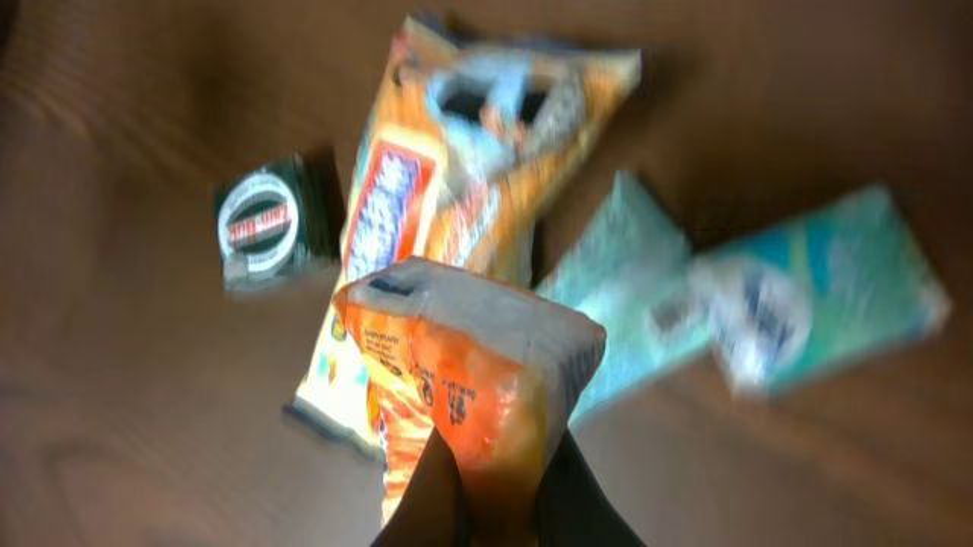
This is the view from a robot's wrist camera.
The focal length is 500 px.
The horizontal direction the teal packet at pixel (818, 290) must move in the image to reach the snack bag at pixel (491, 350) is left.
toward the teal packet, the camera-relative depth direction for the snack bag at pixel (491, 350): farther
